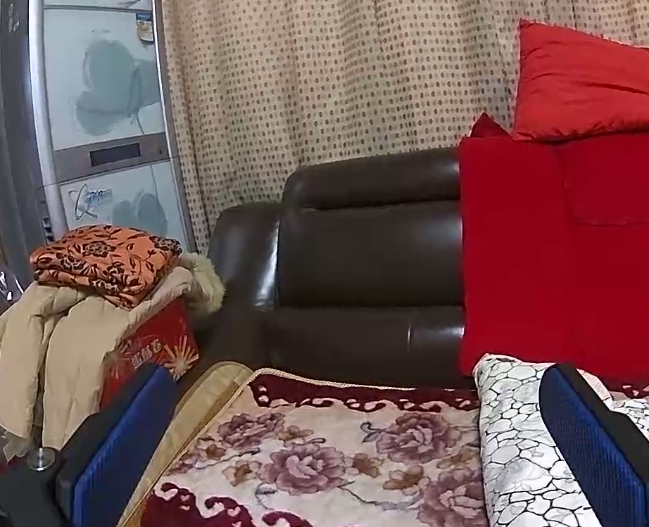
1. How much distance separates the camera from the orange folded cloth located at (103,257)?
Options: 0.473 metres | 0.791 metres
0.791 metres
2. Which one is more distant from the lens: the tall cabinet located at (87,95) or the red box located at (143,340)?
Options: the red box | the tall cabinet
the tall cabinet
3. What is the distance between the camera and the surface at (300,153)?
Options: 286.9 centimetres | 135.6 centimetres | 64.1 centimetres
135.6 centimetres
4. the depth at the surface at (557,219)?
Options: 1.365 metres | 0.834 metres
0.834 metres
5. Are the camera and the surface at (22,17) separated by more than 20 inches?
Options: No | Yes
Yes
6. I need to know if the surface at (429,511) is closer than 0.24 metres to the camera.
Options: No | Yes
No
